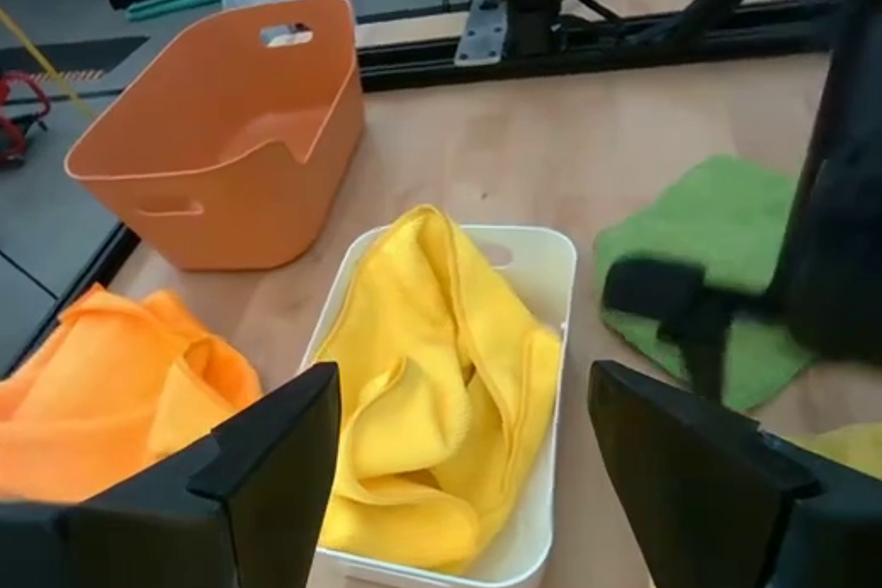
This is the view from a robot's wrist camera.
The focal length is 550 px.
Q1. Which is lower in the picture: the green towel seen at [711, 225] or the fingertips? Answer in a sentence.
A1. The fingertips are lower in the picture.

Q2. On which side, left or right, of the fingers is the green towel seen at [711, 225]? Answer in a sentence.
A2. In this image, the green towel seen at [711, 225] sits on the gripper's right.

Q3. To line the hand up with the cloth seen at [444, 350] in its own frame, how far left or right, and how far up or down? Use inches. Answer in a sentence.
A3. To center the cloth seen at [444, 350] on the tool axis, the gripper moves 0.2 inches right and 2.6 inches down.

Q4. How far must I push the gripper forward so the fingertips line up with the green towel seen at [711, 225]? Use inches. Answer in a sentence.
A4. Ignoring sideways offset, the green towel seen at [711, 225] is ahead of the fingertips along the approach axis by 10.6 inches.

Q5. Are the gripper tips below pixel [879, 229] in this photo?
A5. Yes.

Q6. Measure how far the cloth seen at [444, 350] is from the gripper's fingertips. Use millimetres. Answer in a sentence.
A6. The distance separating the cloth seen at [444, 350] from the fingertips is 173 millimetres.

